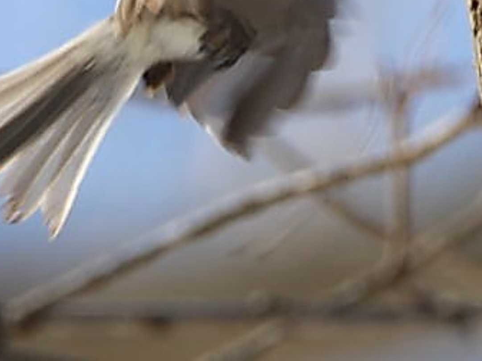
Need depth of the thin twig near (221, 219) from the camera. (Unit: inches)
about 27.1 in
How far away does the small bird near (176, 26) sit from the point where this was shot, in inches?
about 24.1 in
